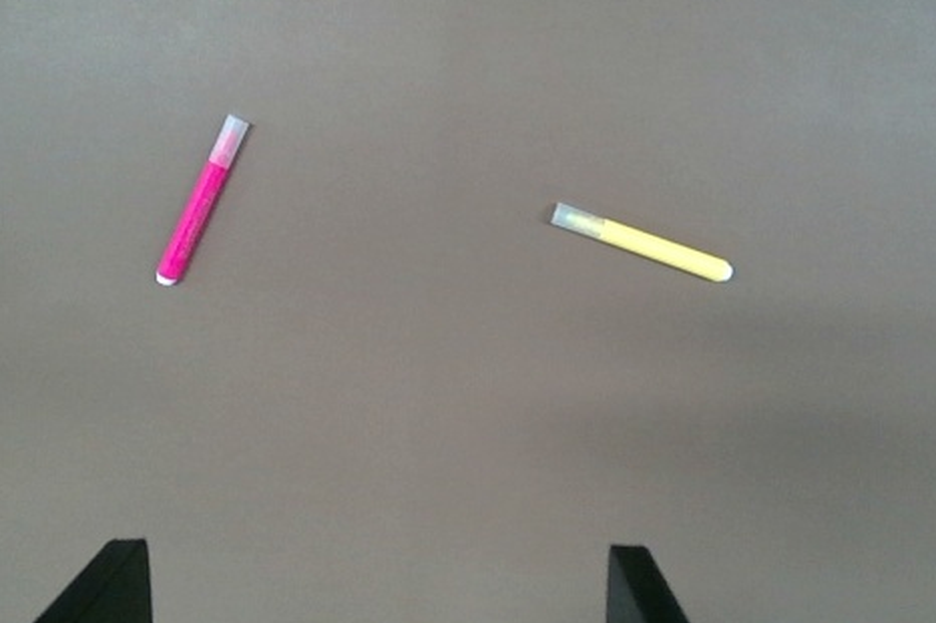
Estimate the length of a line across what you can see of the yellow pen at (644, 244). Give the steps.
Real size: about 13.5 cm
Opposite edges: (555, 212), (731, 275)
Size in pixels = sqrt((731 - 555)^2 + (275 - 212)^2) = 187 px
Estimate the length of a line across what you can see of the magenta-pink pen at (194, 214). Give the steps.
Real size: about 13.4 cm
Opposite edges: (163, 285), (239, 118)
Size in pixels = sqrt((239 - 163)^2 + (285 - 118)^2) = 183 px
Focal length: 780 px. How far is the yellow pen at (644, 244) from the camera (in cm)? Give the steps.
Depth = focal length * real size / size in pixels = 780 * 13.5 / 187 = 56.3 cm
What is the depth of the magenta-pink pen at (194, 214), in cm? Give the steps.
Depth = focal length * real size / size in pixels = 780 * 13.4 / 183 = 57.1 cm
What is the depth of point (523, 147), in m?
0.550
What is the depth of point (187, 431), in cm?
59.9
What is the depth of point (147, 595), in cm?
15.3
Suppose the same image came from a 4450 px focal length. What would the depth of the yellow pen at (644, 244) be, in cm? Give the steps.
Depth = focal length * real size / size in pixels = 4450 * 13.5 / 187 = 321.3 cm
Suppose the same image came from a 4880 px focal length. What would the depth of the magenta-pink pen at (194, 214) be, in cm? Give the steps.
Depth = focal length * real size / size in pixels = 4880 * 13.4 / 183 = 357.3 cm
